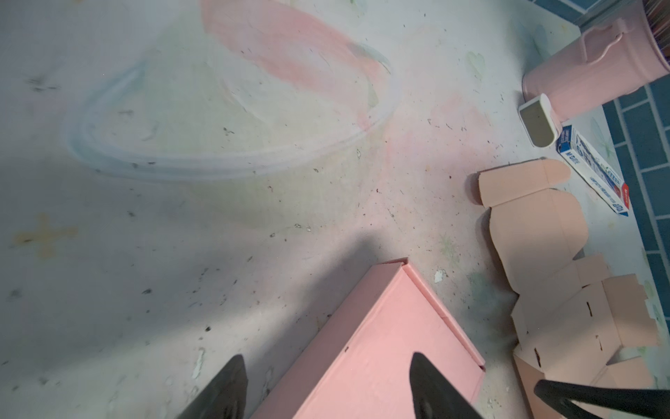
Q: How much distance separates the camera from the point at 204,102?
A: about 6.9 inches
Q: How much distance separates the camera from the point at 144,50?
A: about 6.5 inches
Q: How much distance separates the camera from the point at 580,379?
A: about 11.7 inches
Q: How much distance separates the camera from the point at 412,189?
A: about 9.5 inches
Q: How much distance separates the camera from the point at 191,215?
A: about 6.3 inches
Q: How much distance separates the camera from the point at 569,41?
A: about 18.1 inches
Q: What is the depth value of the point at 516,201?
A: about 12.0 inches
